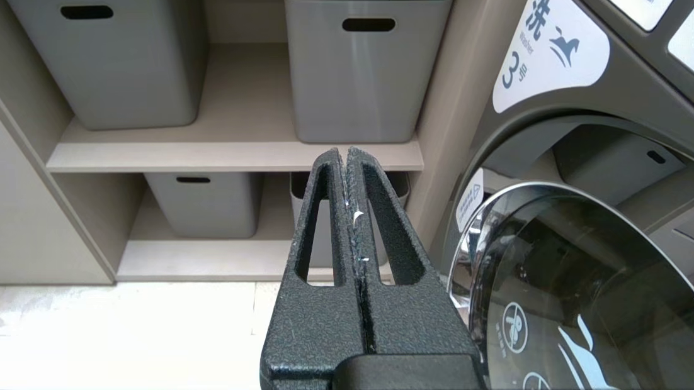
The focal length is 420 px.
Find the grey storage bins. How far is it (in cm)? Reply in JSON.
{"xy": [369, 54], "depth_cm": 65.8}
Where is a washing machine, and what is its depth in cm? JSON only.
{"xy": [585, 261], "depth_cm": 36.1}
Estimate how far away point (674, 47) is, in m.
0.253
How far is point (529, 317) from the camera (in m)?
0.431
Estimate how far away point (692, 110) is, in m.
0.245
